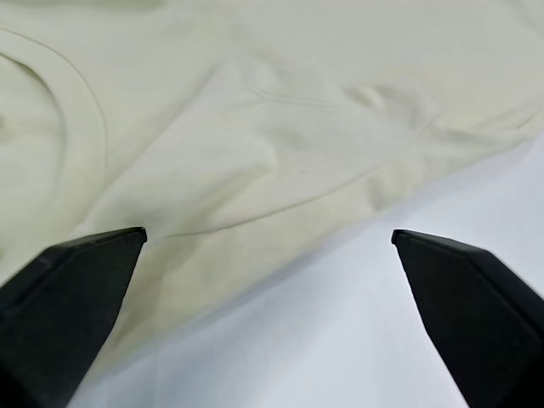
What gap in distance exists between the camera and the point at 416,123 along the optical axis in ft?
0.526

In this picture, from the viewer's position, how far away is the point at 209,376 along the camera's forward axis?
109 mm

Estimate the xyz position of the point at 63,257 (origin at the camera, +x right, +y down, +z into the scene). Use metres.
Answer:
(-0.050, 0.010, 0.062)

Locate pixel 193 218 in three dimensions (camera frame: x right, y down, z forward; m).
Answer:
(-0.036, 0.000, 0.120)

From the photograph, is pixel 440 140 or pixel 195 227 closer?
pixel 195 227

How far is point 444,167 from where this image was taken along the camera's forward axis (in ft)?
0.509

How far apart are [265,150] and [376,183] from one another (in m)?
0.065

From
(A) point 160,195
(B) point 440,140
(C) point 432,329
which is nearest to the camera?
(C) point 432,329

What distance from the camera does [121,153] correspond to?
0.125m

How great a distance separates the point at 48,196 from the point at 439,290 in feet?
0.508

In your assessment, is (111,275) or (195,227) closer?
(111,275)

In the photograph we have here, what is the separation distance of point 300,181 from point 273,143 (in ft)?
0.087

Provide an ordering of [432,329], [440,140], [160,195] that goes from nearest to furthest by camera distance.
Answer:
[432,329]
[160,195]
[440,140]

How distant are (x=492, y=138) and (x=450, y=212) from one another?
0.214 ft

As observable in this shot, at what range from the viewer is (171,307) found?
0.358 ft

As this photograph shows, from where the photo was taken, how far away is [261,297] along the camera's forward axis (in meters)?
0.121

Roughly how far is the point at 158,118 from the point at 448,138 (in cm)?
17.1

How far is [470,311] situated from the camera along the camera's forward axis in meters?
0.062

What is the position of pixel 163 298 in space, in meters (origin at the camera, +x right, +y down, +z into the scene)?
(-0.046, 0.034, 0.109)

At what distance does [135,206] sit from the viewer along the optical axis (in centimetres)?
11.5

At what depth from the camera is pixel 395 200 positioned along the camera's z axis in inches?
5.74

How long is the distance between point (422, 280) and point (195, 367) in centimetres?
9.4

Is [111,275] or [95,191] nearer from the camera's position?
[111,275]
